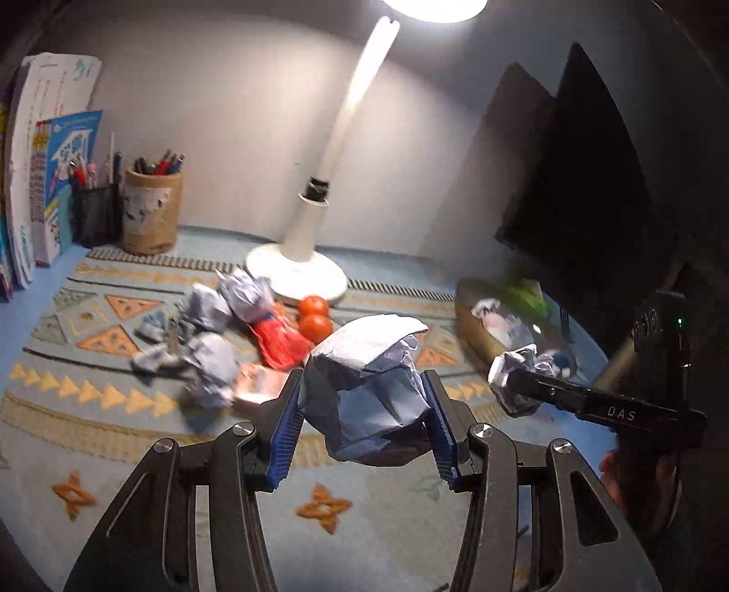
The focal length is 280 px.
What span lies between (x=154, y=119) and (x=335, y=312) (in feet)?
1.40

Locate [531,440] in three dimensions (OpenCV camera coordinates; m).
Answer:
(0.233, 0.188, 0.299)

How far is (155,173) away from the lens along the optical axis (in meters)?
0.27

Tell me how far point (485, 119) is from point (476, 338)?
440 mm

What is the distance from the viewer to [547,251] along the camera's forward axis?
569 millimetres

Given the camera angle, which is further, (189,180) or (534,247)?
(534,247)

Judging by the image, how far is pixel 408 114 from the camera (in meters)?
0.41

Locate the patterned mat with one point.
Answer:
(91,410)

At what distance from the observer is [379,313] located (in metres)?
0.43

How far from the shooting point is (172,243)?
35.4 centimetres

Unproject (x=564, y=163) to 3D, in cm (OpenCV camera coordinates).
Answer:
(42.8, -29.7, 42.0)

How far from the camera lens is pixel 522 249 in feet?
1.77

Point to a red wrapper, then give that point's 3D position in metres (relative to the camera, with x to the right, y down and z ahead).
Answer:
[278, 339], at (-0.084, 0.037, 0.275)

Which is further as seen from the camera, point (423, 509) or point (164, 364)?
point (164, 364)

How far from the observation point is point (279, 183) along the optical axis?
42.0 cm

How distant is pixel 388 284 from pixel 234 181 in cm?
33.2

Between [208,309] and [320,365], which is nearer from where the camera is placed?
[320,365]

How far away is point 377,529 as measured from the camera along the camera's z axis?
0.17 m

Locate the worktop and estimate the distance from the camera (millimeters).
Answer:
[387, 524], 172 millimeters

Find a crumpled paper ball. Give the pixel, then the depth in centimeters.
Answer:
[372, 392], 8.9 centimeters

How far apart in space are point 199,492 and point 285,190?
0.44 meters
